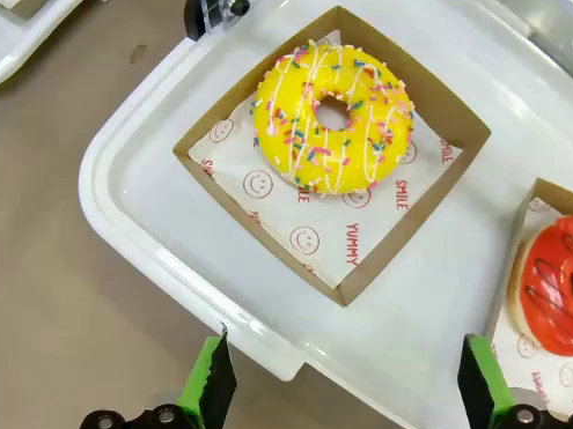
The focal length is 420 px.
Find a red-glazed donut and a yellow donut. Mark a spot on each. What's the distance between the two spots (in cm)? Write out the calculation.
Red-glazed donut: pixel (570, 281), depth ≈ 23.1 cm
Yellow donut: pixel (328, 162), depth ≈ 22.2 cm
Gap across the image ≈ 16.4 cm
Depth gap = 23.1 − 22.2 = 0.9 cm
Distance = √(gap across the image² + depth gap²) = √(16.4² + 0.9²) = 16.4 cm
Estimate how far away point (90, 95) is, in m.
0.249
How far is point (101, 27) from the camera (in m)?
0.258
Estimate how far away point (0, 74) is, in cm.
21.6
